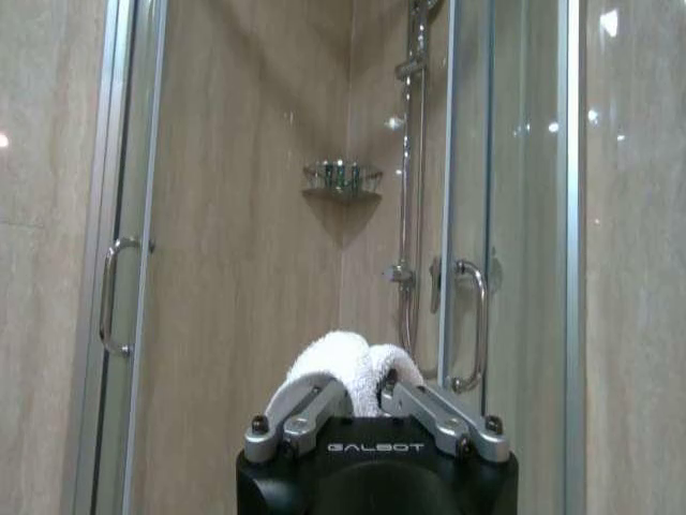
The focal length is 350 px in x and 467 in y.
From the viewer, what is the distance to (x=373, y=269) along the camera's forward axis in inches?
50.38

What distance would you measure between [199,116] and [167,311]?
0.462 meters

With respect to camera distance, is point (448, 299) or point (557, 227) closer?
point (448, 299)

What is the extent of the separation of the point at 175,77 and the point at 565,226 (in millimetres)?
1104

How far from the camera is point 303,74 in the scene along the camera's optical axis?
4.362 ft

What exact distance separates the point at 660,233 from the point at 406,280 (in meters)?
0.611

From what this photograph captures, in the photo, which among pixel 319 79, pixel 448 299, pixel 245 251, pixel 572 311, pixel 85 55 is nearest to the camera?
pixel 448 299

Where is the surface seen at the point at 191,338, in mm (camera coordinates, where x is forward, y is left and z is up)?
(1060, 467, -174)

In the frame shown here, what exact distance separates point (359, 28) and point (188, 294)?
1045 mm

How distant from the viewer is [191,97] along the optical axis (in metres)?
1.079

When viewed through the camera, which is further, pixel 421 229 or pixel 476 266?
pixel 421 229

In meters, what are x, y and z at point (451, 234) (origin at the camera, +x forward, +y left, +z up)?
(0.560, -0.171, 0.033)

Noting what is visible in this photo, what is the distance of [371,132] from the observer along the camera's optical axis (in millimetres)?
1355

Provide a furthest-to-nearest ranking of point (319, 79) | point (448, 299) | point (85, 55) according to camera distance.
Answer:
point (319, 79) > point (85, 55) > point (448, 299)

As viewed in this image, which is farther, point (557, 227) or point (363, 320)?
point (363, 320)

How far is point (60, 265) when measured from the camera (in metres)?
0.870

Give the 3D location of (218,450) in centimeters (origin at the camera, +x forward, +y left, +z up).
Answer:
(110.2, 40.2, -44.6)

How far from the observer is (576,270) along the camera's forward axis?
0.759 metres

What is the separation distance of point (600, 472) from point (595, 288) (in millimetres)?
288

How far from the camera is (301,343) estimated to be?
130.0 centimetres

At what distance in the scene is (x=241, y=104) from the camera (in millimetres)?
1179

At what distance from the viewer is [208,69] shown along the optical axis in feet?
3.649

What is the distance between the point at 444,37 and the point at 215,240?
0.851 meters
